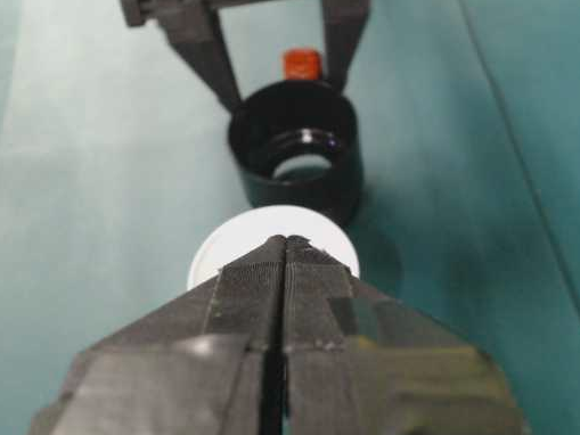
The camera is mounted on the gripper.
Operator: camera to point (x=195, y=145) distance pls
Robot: Point (x=195, y=145) sits about 18.5 inches away.
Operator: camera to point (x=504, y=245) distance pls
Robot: Point (x=504, y=245) sits about 15.7 inches away.
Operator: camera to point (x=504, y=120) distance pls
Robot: Point (x=504, y=120) sits about 17.9 inches away.
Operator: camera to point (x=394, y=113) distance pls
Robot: Point (x=394, y=113) sits about 18.4 inches away.
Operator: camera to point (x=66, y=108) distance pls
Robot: Point (x=66, y=108) sits about 19.8 inches away.
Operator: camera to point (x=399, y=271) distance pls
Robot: Point (x=399, y=271) sits about 15.6 inches away.
